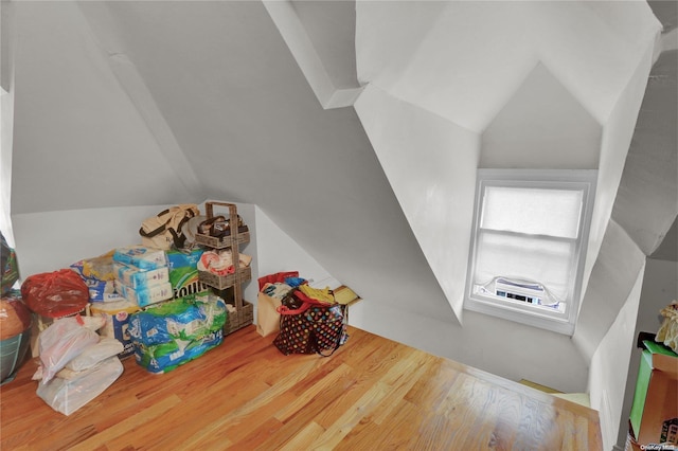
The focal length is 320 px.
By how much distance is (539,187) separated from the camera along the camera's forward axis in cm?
278

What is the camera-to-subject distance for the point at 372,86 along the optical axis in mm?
1446

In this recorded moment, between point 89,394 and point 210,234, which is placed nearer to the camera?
point 89,394

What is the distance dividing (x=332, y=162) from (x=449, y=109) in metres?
0.92

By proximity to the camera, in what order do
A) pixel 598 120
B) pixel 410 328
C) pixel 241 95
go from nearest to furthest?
pixel 241 95 → pixel 598 120 → pixel 410 328

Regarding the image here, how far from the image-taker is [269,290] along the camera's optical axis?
2.41 meters

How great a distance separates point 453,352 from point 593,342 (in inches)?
49.3

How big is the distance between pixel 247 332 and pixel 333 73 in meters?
1.96

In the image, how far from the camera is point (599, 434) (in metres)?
1.58

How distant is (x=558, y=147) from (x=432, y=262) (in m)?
1.46

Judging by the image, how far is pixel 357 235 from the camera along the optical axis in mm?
2355

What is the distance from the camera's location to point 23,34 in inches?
53.9

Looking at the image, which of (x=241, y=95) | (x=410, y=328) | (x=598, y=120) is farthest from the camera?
(x=410, y=328)

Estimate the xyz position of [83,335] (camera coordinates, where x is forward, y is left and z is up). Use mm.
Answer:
(1794, 1432, -614)

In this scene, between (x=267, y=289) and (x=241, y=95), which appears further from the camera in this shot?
(x=267, y=289)

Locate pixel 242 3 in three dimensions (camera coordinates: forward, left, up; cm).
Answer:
(123, 37, 85)

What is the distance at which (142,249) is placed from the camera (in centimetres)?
232

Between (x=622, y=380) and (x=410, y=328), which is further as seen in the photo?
(x=410, y=328)

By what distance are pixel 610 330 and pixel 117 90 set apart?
3.27m

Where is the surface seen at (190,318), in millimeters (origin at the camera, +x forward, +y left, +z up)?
(2074, 963, -600)

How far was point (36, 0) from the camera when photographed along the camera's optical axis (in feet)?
4.39

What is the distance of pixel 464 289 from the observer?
125 inches

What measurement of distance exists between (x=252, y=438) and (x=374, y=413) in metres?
0.62
